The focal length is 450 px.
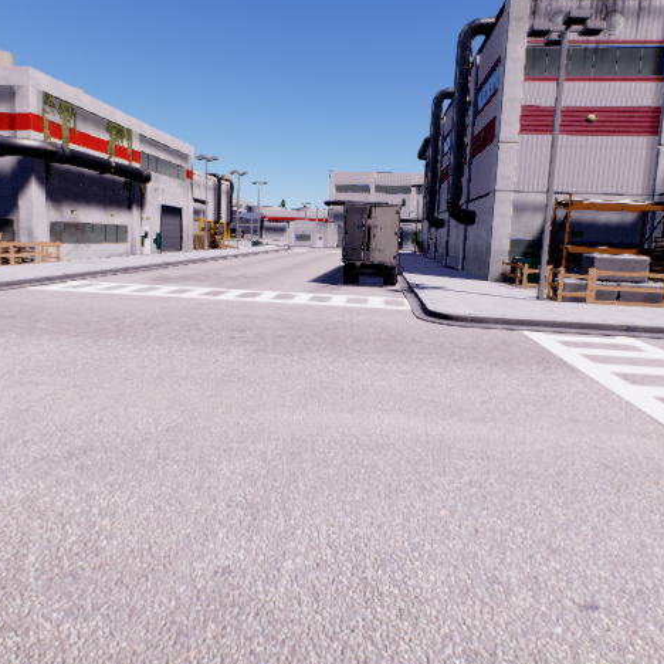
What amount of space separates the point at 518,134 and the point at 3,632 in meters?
26.8

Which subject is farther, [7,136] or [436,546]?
[7,136]

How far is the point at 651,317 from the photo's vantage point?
14510mm

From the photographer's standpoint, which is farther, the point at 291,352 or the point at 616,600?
the point at 291,352

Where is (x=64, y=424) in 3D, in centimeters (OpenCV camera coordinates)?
(-327, 111, 565)

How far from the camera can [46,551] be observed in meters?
3.54

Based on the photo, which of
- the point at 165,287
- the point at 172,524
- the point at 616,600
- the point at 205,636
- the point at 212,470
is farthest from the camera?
the point at 165,287

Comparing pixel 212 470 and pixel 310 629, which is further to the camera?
pixel 212 470

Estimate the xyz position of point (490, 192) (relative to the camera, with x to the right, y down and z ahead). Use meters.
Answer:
(8.78, -7.84, 24.67)

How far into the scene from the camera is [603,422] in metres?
6.51

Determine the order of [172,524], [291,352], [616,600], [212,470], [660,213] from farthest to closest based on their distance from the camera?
[660,213], [291,352], [212,470], [172,524], [616,600]

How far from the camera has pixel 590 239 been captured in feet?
79.3

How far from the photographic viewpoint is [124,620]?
2.99 m

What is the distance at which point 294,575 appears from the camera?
3433 mm

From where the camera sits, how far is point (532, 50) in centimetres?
2259

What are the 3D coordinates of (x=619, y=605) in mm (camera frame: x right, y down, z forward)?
(1953, 1835, 3317)

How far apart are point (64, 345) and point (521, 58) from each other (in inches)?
978

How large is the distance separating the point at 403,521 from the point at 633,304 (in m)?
16.8

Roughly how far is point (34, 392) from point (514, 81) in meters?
25.4

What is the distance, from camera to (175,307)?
14.2 m

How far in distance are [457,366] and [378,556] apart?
576 cm

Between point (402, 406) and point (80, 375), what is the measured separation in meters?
5.20

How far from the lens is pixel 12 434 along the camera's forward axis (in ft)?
17.5
